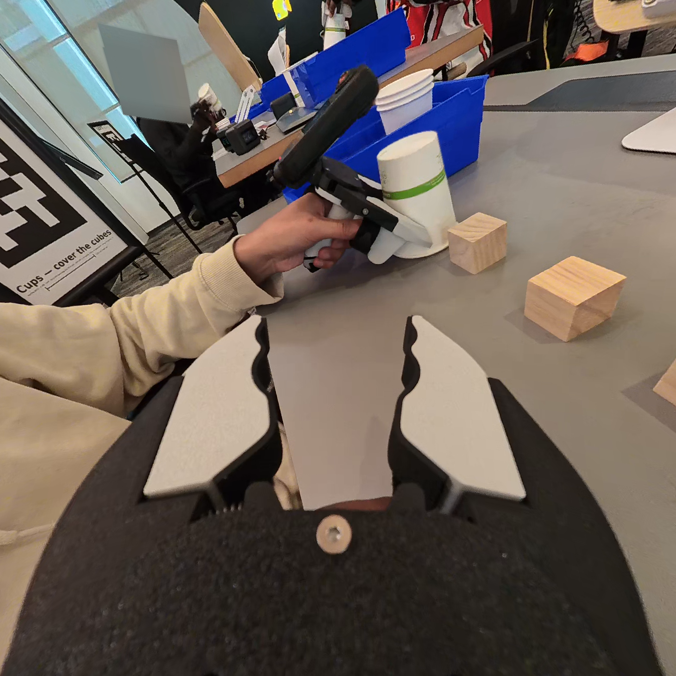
camera to the blue bin seen at (450, 135) distance pls
Give it in millimeters.
Approximately 408 millimetres.
How far off is the sign board seen at (44, 226) from whoever took this picture, in millimeters?
Approximately 465 millimetres.
How far are the surface at (592, 292) and the blue bin seen at (450, 135) from each other, in millimeters?
Approximately 342 millimetres.
How much larger is the depth of the grey table seen at (548, 205) than that of the surface at (592, 292), in millimeters?
Approximately 134 millimetres.
The surface at (16, 336) — depth, in millimeters?
Approximately 290 millimetres.
